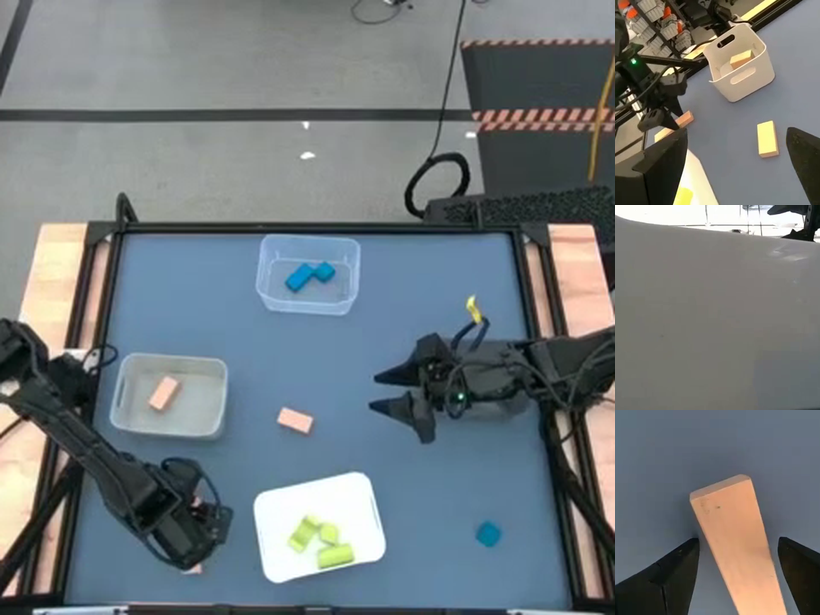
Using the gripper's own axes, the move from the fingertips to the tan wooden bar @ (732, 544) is 0.4 cm left, 1.4 cm up and 2.3 cm back.
